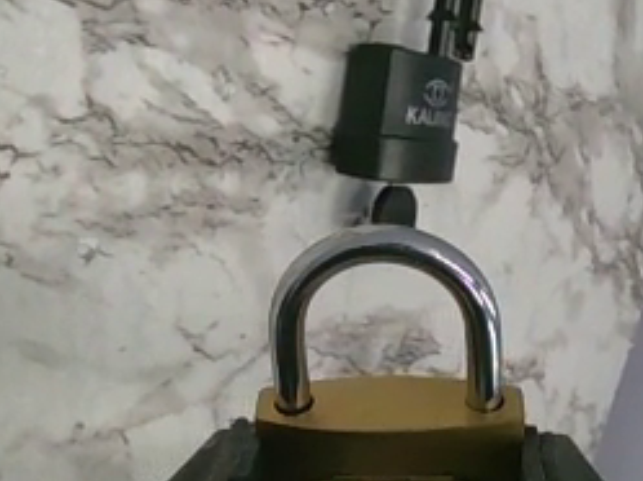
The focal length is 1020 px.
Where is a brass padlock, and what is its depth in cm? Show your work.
Position in the image: (391, 471)
Edge pixels: (256, 408), (522, 408)
Size in the image = 522 - 256 = 266 px
True size ~ 3.6 cm
Distance from the camera = focal length * true size / size in the image = 1020 * 3.6 / 266 = 13.8 cm
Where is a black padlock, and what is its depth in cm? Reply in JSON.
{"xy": [396, 130], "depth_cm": 36.5}
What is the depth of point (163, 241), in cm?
31.6
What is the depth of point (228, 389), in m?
0.365
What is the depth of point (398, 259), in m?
0.126
